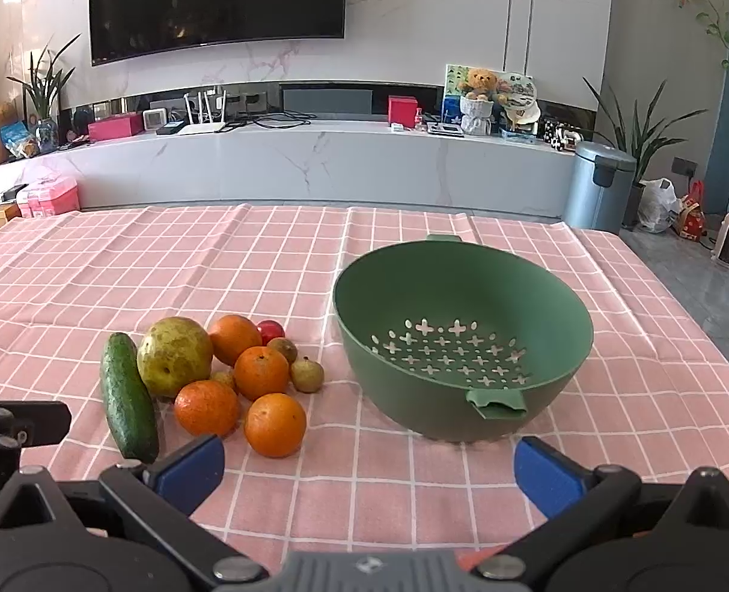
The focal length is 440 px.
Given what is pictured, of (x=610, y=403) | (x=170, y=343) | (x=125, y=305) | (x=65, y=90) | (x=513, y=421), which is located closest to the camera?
(x=513, y=421)

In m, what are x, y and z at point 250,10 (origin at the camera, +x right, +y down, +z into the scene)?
(-0.476, -1.210, 1.574)

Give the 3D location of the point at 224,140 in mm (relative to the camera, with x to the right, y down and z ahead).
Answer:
(-572, -645, 1715)

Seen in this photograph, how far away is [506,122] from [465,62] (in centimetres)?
32.5

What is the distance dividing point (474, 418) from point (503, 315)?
0.524ft

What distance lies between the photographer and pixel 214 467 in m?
0.115

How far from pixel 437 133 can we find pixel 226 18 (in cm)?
103.6

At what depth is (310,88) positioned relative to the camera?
1.865 m

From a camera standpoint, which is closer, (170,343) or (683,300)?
(170,343)

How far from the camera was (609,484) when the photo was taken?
0.077 m

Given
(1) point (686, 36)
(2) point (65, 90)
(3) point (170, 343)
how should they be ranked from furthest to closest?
(2) point (65, 90)
(1) point (686, 36)
(3) point (170, 343)

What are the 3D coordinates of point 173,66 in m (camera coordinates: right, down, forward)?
(-0.882, -1.086, 1.768)

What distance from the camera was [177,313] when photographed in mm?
430

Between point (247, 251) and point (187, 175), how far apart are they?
4.771ft

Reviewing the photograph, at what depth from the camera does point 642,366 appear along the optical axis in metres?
0.380

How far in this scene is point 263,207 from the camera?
2.241 feet

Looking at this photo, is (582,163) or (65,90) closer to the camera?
(582,163)

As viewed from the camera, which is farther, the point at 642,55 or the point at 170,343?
the point at 642,55

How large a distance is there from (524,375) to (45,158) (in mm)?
2302

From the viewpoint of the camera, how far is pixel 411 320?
413 millimetres

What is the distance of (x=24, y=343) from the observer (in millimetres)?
379

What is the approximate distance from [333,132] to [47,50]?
1.644 m

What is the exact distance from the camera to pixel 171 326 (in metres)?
0.316
